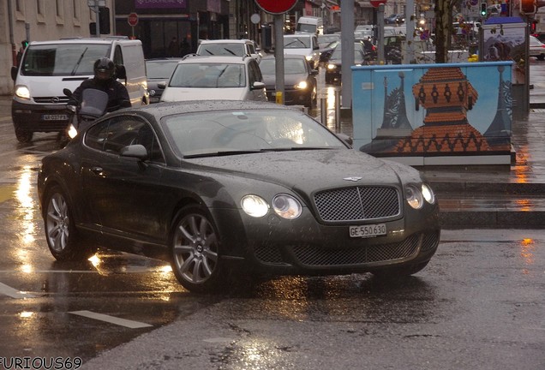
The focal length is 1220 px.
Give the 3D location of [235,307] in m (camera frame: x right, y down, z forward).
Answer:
(-0.25, 0.81, 8.10)

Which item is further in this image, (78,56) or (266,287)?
(78,56)

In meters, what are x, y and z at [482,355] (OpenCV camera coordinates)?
(1.15, 0.93, 6.66)

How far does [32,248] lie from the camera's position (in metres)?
11.2

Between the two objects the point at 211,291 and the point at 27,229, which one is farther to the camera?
the point at 27,229

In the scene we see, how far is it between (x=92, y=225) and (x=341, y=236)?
2.60 metres

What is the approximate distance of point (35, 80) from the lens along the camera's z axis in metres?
24.0

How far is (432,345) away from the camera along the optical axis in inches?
271

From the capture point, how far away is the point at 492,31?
28625 mm

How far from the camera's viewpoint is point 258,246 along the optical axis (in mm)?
8336

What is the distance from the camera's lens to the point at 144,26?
213 ft

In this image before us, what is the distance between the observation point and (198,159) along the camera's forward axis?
9.18 meters

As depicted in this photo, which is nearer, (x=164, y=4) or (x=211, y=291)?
(x=211, y=291)

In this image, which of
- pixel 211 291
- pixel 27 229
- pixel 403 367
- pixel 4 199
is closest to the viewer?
pixel 403 367

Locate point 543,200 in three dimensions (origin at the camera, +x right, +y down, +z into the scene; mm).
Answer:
(3055, 179, 13719)

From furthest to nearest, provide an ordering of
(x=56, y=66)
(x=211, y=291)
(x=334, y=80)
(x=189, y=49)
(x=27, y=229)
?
(x=189, y=49) > (x=334, y=80) > (x=56, y=66) > (x=27, y=229) > (x=211, y=291)

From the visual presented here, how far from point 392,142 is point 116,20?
50461 mm

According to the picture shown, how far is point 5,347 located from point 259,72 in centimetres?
1931

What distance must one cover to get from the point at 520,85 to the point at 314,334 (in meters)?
22.0

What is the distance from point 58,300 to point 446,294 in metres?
2.72

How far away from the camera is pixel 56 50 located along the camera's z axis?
24625 millimetres

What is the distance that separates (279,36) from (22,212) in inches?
161

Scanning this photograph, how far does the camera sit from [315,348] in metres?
6.84
